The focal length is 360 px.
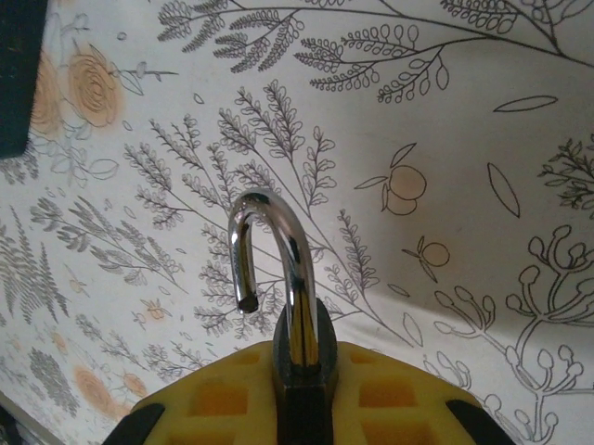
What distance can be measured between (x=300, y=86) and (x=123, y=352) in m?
0.18

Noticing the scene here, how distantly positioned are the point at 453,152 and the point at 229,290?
93mm

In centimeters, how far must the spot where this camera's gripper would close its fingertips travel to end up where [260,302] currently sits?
4.3

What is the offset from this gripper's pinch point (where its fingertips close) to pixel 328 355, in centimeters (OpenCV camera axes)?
(0.5, -0.7, -1.6)

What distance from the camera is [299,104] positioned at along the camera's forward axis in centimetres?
9.8

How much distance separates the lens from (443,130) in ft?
0.27

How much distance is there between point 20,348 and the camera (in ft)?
0.92

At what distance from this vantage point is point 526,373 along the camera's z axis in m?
0.09

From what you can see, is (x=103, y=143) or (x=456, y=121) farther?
(x=103, y=143)

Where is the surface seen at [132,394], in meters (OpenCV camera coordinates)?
(-0.100, 0.103, 0.213)

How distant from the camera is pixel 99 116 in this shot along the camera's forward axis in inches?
5.46

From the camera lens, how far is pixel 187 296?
6.00 inches

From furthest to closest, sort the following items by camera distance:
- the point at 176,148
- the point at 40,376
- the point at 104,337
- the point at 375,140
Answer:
1. the point at 40,376
2. the point at 104,337
3. the point at 176,148
4. the point at 375,140

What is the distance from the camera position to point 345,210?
103 millimetres

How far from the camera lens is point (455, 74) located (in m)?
0.08

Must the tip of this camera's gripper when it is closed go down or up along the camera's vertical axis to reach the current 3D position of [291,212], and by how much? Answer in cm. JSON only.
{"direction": "up", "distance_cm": 3.8}

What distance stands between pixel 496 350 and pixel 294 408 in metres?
0.06

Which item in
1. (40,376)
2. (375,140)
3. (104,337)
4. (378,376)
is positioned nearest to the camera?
(378,376)

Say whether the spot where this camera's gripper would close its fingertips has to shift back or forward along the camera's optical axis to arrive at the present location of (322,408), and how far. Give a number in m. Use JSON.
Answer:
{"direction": "back", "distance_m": 0.025}

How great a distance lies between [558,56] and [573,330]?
6.2 centimetres

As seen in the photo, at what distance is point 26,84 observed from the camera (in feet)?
0.49

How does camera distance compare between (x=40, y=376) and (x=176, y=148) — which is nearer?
(x=176, y=148)

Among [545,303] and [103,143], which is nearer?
[545,303]

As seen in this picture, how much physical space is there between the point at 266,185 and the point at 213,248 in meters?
0.04

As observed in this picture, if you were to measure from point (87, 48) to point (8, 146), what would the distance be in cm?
7.3

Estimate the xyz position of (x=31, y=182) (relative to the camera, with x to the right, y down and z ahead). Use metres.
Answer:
(-0.136, -0.020, 0.182)

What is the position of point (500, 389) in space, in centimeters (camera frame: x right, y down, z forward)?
(5.6, 4.7, 10.0)
